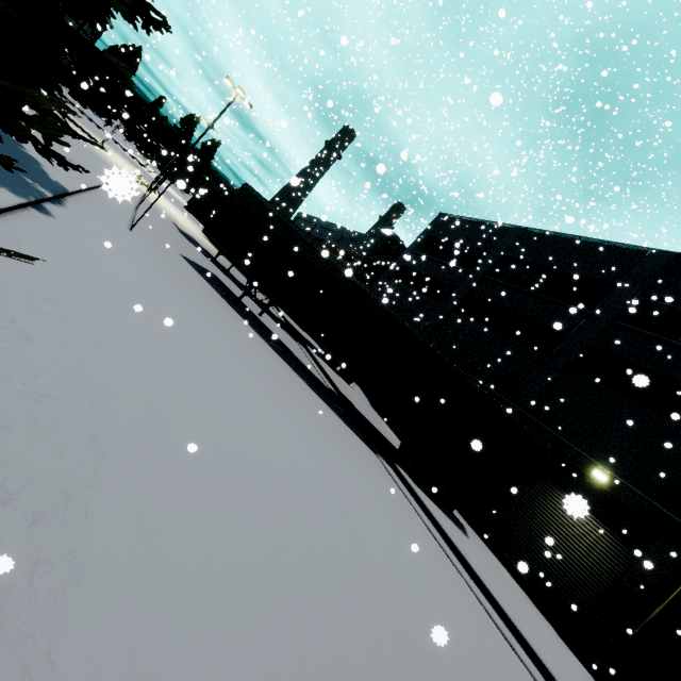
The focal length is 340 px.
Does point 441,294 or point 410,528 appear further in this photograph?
point 441,294

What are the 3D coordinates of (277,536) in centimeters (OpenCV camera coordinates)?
(-80, 248, 430)

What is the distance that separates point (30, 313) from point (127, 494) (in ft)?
8.46

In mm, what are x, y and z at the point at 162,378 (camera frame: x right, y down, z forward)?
(-2779, 589, 5309)

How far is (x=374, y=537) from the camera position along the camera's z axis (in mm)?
6367

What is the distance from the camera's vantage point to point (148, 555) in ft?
9.39

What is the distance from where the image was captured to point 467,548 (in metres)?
9.70

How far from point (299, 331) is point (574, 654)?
1860cm

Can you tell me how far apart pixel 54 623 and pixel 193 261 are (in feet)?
50.9

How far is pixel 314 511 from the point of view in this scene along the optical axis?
551cm

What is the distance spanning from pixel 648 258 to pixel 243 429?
65.9ft

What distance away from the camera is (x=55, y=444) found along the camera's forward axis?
9.73ft

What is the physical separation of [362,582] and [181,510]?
9.65ft

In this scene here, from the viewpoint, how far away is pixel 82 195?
33.3 ft

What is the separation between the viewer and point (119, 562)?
8.68 ft

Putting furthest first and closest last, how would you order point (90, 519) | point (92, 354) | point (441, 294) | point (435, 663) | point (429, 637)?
point (441, 294) → point (429, 637) → point (435, 663) → point (92, 354) → point (90, 519)

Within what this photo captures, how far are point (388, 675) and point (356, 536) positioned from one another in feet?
7.00

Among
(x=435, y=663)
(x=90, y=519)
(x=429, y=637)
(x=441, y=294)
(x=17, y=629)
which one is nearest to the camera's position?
(x=17, y=629)

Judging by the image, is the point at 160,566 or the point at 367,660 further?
the point at 367,660

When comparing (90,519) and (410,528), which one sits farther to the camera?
(410,528)

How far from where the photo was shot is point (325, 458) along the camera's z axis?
7836 mm

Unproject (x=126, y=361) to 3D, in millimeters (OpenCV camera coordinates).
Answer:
(-3092, 299, 4910)

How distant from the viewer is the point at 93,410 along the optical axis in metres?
3.63
